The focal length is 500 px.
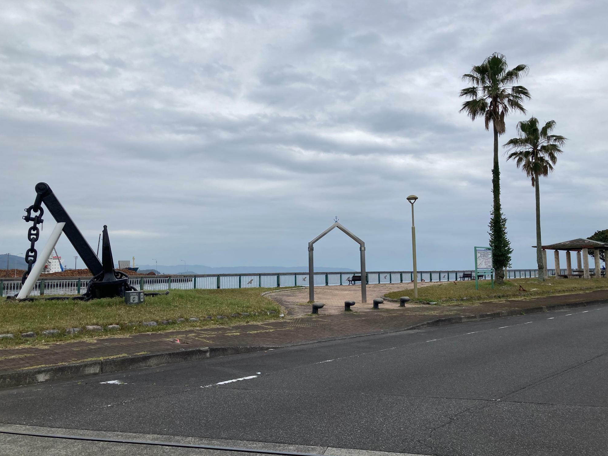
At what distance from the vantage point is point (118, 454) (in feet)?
14.4

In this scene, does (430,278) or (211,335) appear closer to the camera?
(211,335)

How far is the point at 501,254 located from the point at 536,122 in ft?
50.3

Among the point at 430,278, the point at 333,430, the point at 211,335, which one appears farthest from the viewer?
the point at 430,278

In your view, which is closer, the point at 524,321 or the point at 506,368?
the point at 506,368

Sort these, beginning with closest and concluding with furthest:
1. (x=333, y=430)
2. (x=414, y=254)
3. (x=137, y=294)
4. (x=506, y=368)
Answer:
(x=333, y=430) → (x=506, y=368) → (x=137, y=294) → (x=414, y=254)

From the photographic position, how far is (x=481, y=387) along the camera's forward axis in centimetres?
681

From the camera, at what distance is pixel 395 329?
45.6ft

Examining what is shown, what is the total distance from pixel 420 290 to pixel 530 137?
2070 cm

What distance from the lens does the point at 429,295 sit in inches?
944

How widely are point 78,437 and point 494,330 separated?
1145cm

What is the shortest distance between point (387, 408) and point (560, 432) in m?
1.77

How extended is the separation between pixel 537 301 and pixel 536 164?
66.3 feet

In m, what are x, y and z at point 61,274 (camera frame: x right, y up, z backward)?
(-28.23, -5.41, -58.05)

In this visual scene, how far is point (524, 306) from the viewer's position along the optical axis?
20.7 meters

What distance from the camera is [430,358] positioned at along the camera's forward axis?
926 centimetres

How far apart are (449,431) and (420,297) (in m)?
18.7

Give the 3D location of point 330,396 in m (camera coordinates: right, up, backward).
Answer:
(0.34, -2.15, -6.36)

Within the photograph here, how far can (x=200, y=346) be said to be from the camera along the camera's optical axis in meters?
10.1

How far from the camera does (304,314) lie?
55.4 feet

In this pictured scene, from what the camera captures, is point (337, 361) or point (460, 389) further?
point (337, 361)

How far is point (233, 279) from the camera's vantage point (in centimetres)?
3071

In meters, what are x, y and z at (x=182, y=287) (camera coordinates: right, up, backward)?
(-6.75, -3.34, -27.79)
